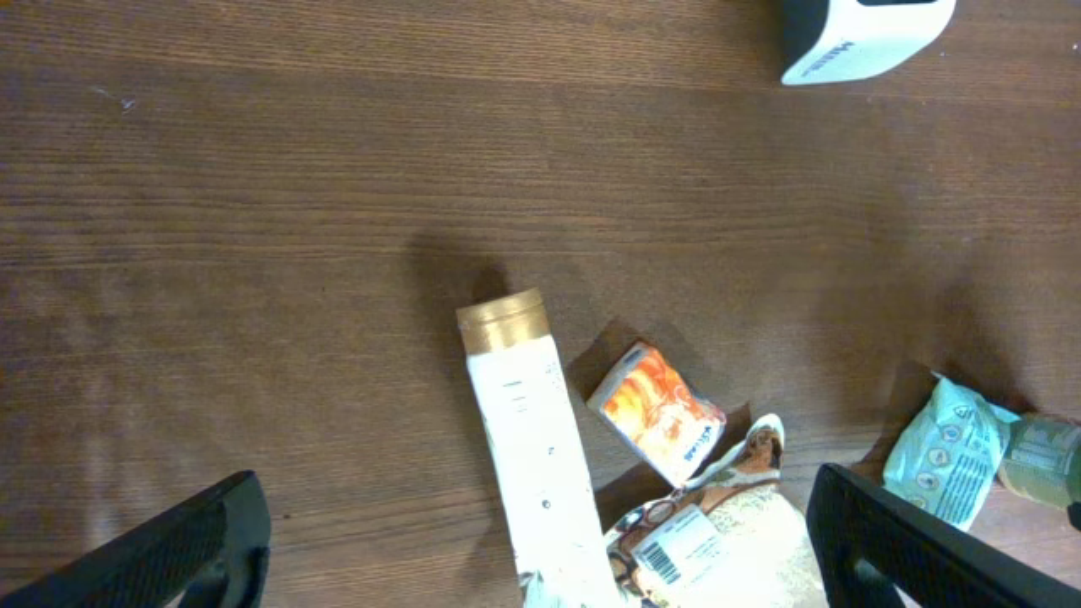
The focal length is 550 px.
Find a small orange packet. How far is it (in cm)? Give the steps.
Location: (659, 411)
Opposite edges: (612, 369), (706, 458)
Size in the image = √((706 − 612)² + (458 − 369)²) = 129 px
True size ≈ 8.0 cm
Depth = focal length × true size / size in the image = 550 × 8.0 / 129 = 34.1 cm
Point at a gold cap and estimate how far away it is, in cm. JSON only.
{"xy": [504, 321], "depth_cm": 28.2}
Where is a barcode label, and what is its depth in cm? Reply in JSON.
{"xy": [710, 541], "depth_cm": 32.1}
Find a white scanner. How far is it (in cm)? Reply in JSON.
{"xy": [862, 36], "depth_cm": 31.6}
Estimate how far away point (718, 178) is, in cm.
36.1
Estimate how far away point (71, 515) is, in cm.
28.1
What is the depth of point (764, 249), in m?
0.370
